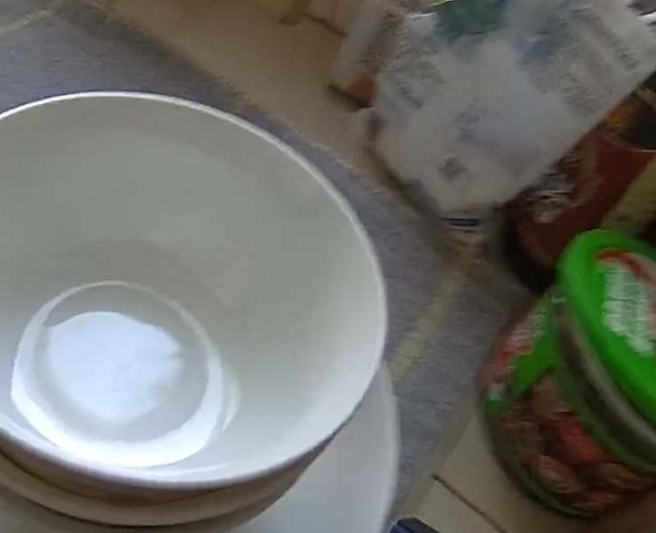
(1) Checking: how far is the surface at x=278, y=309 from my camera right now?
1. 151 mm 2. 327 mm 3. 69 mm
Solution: 1
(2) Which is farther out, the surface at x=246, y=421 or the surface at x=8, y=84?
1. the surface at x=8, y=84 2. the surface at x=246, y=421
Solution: 1
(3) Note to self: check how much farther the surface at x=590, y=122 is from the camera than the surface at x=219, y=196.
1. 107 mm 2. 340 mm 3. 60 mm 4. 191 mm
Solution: 1
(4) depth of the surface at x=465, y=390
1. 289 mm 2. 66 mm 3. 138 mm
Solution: 1
